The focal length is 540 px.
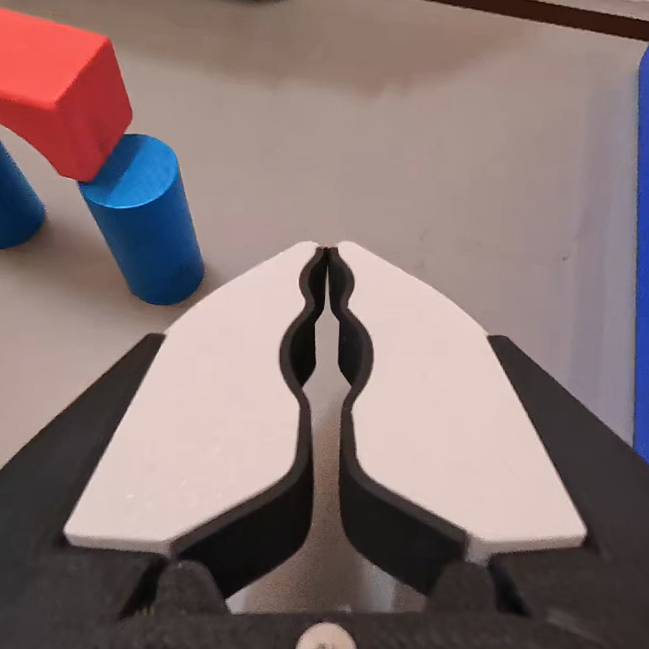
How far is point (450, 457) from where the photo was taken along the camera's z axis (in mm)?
76

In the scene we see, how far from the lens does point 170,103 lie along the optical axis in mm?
255

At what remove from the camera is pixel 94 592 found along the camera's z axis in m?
0.06

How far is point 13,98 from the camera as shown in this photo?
0.13m

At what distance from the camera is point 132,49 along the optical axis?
26.9 centimetres

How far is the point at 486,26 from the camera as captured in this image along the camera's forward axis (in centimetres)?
29.4

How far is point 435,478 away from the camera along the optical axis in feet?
0.24

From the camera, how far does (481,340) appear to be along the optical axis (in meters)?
0.10
